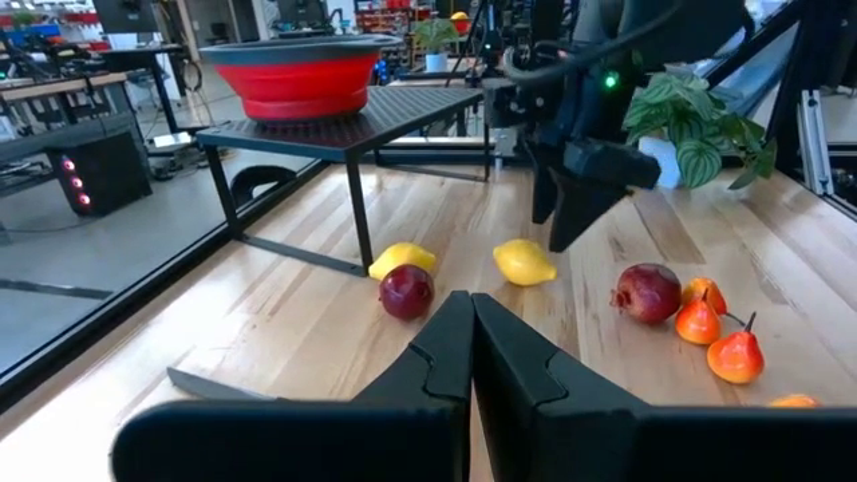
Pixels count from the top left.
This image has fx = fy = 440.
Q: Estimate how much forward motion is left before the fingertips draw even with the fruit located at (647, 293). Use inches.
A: 8.5 in
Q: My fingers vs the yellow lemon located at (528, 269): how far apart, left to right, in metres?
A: right 0.080 m
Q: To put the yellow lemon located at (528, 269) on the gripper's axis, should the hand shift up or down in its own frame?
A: down
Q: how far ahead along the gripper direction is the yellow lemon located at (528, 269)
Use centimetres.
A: 27.9 cm
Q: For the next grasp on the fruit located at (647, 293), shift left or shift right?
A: right
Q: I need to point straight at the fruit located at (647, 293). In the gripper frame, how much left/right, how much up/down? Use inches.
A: right 6.4 in; down 3.9 in
